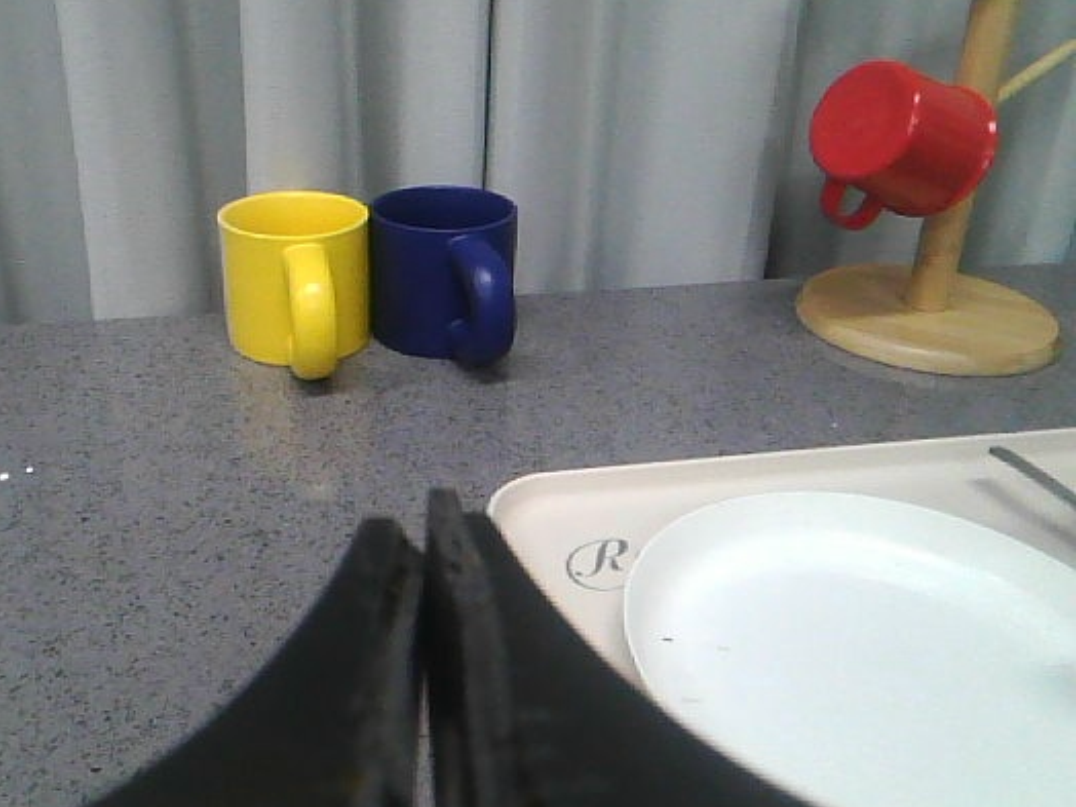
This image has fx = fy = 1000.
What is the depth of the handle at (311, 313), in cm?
54.5
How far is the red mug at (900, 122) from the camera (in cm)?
54.8
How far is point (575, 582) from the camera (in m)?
0.409
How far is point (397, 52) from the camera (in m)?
0.624
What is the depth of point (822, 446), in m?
0.505
